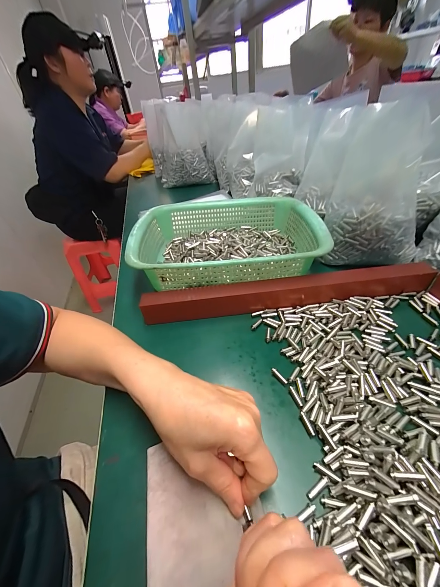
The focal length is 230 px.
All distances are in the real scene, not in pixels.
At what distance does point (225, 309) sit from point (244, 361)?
3.05 inches

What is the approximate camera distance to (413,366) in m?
0.246

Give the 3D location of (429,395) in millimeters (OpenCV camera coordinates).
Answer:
(200, 98, 223)

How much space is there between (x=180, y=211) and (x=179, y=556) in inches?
18.21

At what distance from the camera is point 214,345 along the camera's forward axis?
0.302 meters

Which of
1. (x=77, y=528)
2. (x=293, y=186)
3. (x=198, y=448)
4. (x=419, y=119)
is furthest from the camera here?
(x=293, y=186)

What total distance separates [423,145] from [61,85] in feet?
3.861

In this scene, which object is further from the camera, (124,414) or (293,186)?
(293,186)

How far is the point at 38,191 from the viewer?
3.482ft

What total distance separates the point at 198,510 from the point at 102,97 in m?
2.394

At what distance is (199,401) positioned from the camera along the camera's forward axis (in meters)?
0.172

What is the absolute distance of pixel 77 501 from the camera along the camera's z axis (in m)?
0.296

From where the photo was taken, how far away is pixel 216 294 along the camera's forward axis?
0.312m

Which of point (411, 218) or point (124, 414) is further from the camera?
point (411, 218)

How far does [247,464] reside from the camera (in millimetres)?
157

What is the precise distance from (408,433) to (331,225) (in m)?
0.281

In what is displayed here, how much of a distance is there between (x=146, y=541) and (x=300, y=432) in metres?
0.143

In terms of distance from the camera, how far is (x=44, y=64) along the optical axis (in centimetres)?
79.8

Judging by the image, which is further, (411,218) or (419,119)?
(411,218)

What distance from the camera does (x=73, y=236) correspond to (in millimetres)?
1222

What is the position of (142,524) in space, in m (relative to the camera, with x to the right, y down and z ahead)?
(-0.058, 0.173, 0.175)

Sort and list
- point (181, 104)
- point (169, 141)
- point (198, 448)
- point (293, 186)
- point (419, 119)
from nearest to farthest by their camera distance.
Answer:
1. point (198, 448)
2. point (419, 119)
3. point (293, 186)
4. point (181, 104)
5. point (169, 141)

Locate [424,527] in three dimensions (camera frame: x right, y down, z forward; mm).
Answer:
(134, 153, 153)
